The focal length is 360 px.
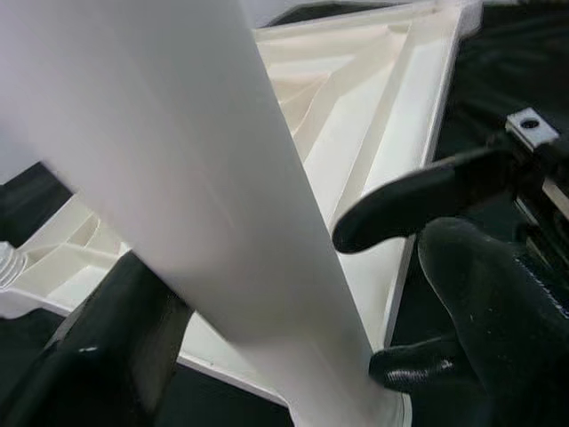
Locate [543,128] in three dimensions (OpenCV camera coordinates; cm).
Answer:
(9.1, -3.0, 12.8)

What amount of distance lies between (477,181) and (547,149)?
25 millimetres

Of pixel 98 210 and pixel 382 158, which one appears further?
pixel 382 158

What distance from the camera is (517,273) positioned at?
66mm

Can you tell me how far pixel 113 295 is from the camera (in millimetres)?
62

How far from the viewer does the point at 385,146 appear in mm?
281

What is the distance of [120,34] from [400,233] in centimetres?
12.1

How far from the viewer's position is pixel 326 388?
0.108m

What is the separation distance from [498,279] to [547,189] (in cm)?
7.9

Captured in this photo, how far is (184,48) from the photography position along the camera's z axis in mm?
58

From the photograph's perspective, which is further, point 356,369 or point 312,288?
point 356,369

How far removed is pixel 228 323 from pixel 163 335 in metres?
0.015

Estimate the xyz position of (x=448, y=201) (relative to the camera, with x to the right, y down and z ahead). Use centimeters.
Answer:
(6.3, -0.4, 14.3)

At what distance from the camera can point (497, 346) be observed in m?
0.068

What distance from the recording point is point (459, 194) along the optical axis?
14.2cm

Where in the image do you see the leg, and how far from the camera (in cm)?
[204, 204], 5.9 cm

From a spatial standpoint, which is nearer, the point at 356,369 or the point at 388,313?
the point at 356,369

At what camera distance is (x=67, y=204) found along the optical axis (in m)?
0.332
